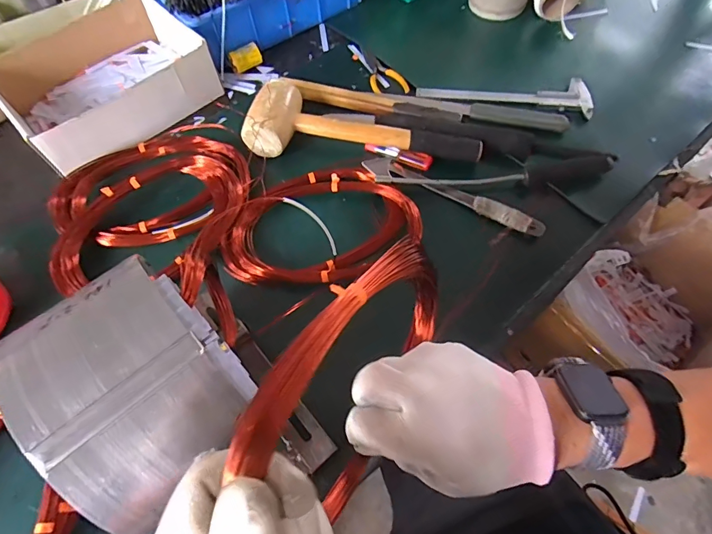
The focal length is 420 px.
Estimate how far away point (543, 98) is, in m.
0.56
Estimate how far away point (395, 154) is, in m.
0.51
